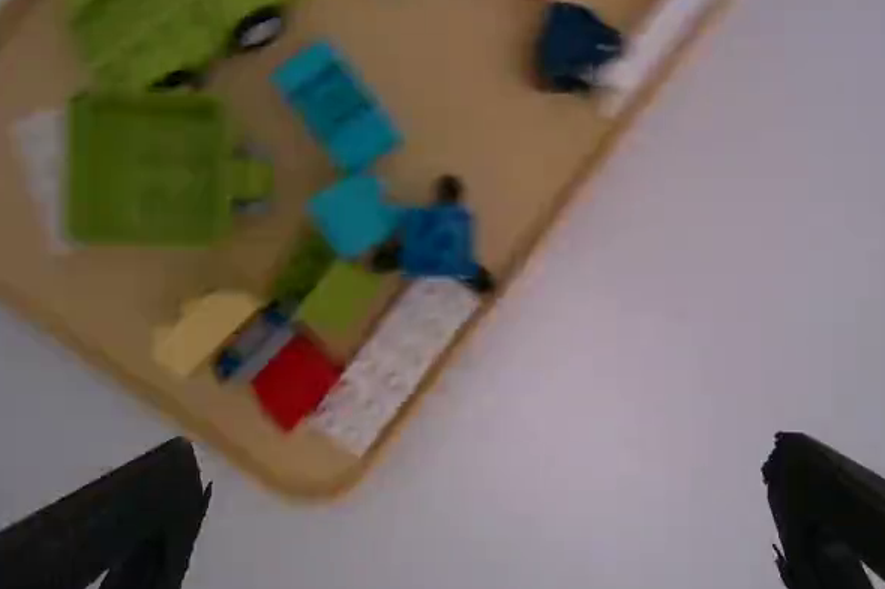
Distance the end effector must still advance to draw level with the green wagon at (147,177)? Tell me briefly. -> Looks like 167 millimetres.
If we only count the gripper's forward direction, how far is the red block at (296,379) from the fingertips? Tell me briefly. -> Around 147 millimetres forward.
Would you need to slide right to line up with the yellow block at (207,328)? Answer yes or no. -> No.
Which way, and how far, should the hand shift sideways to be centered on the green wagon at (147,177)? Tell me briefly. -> Roughly 144 millimetres to the left.
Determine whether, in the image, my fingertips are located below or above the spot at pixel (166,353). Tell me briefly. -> The fingertips appear below the spot at pixel (166,353) in the image.
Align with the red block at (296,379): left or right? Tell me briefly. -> The red block at (296,379)? left.
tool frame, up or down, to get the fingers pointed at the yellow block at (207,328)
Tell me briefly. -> It's down in the gripper's frame.
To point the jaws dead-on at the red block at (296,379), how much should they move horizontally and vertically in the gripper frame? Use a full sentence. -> Move the gripper 88 millimetres to the left and 97 millimetres down.
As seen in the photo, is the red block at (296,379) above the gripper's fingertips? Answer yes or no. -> Yes.
